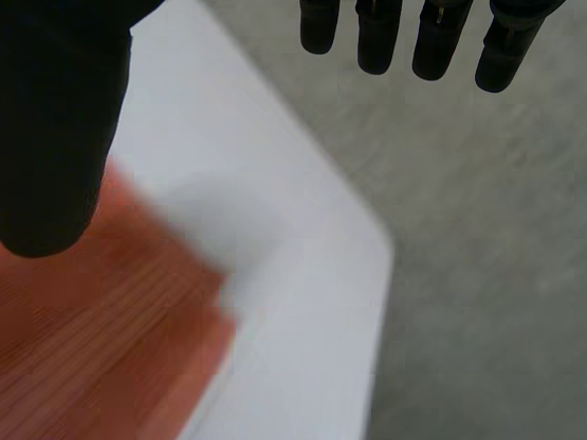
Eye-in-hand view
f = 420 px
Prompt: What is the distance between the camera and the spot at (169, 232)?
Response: 28.9 cm

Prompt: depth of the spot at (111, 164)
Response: 28.1 cm

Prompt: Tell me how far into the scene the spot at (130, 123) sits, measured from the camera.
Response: 31.7 cm

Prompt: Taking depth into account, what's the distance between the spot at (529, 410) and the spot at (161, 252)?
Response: 70.7 cm

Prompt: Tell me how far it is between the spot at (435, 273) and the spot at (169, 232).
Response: 46.9 cm

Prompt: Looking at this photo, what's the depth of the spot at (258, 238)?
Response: 36.4 cm

